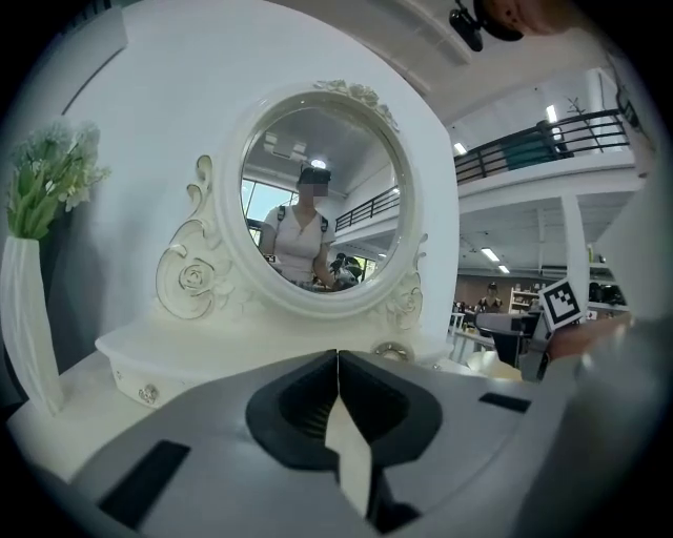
Please tell me the depth of point (420, 235) as seen from the camera. Reply in plain English.
Answer:
I'd estimate 17.6 inches.
What's the z-distance of point (384, 162) from the camera? Reply in plain English.
Answer:
Estimated at 17.8 inches.
How far does the camera sit from point (305, 294)? Reply in plain English.
Answer:
Approximately 12.4 inches.
Quick one: depth of point (277, 129)? Reply in plain English.
Answer:
The camera is 12.1 inches from point (277, 129).
What's nearer the camera in this picture, point (462, 226) or point (333, 156)? Reply in plain English.
Answer:
point (333, 156)
How far are point (305, 294) and point (462, 226) from each other? Reply in plain English.
Answer:
The distance is about 153.5 inches.
Give the 3D distance separating point (384, 162) and point (298, 380). Reply in plain English.
Answer:
Close to 23.3 inches.
Find the depth of point (298, 380). Reply in plain English.
Answer:
2.6 inches from the camera.
